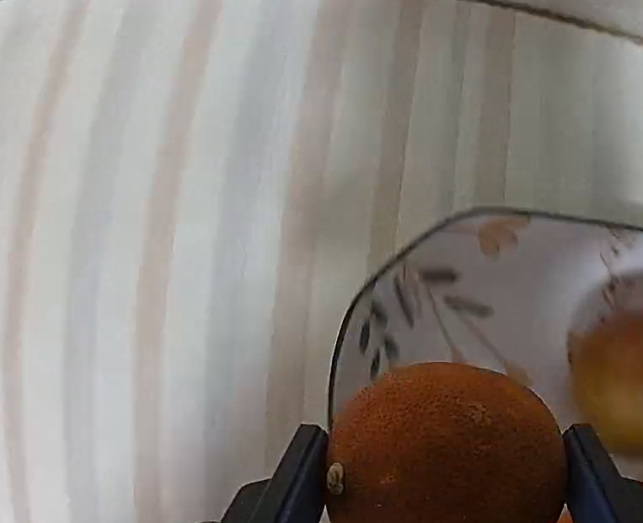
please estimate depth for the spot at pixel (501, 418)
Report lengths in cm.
9.6 centimetres
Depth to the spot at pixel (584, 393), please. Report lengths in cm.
17.5 centimetres
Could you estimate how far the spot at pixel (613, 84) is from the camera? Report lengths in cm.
22.4 centimetres
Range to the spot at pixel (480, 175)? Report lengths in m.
0.223 metres
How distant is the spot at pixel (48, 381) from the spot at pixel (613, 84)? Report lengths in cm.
31.8 centimetres
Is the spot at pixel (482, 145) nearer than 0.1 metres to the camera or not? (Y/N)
N
